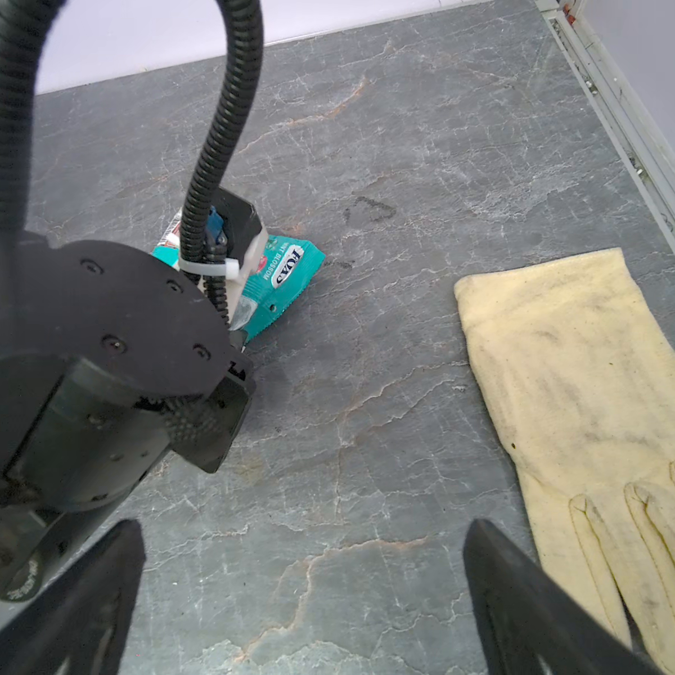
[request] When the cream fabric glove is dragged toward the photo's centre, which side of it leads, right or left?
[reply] Left
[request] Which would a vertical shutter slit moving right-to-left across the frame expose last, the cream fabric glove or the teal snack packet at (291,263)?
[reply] The teal snack packet
